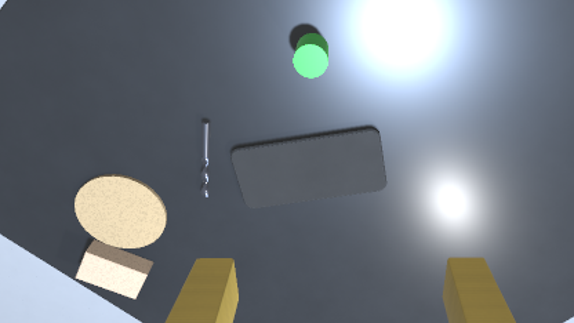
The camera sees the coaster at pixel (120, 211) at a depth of 510 millimetres.
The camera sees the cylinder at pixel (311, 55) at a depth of 376 millimetres.
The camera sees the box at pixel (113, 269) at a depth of 527 millimetres.
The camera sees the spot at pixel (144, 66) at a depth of 433 millimetres.
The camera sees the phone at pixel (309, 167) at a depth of 459 millimetres.
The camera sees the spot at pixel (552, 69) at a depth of 395 millimetres.
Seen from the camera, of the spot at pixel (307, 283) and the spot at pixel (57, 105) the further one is the spot at pixel (307, 283).
